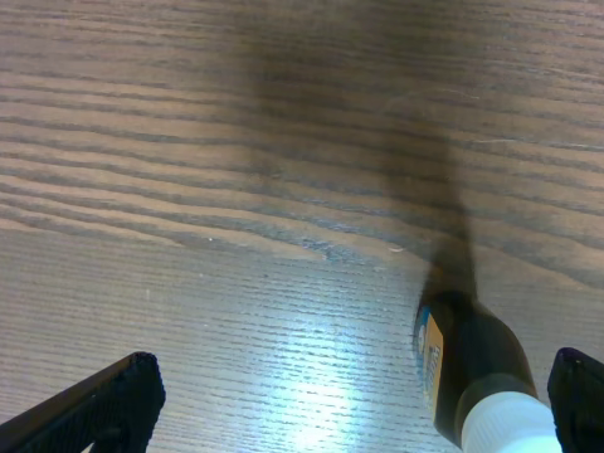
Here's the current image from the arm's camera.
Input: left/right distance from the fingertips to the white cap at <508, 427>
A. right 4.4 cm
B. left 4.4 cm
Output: A. right 4.4 cm
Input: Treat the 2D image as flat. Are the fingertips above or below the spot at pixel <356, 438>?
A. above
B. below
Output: A. above
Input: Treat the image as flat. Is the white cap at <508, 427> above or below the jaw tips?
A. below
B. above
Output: A. below
